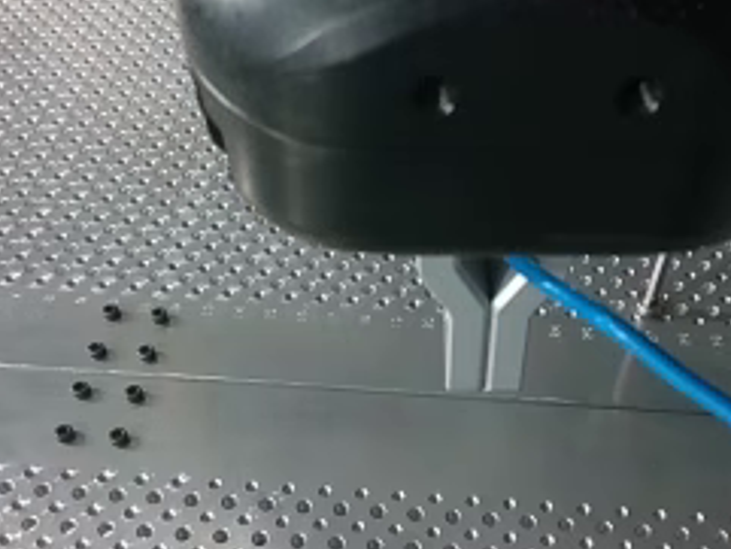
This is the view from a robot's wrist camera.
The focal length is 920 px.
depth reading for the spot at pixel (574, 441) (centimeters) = 51.3
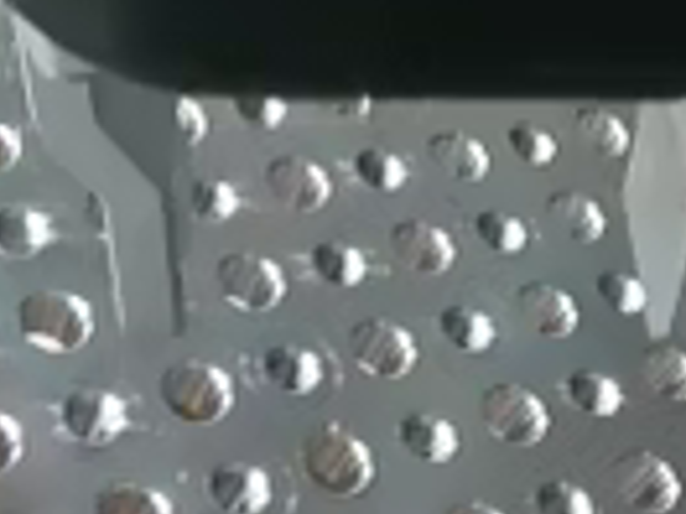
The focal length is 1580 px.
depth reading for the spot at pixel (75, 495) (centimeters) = 18.6
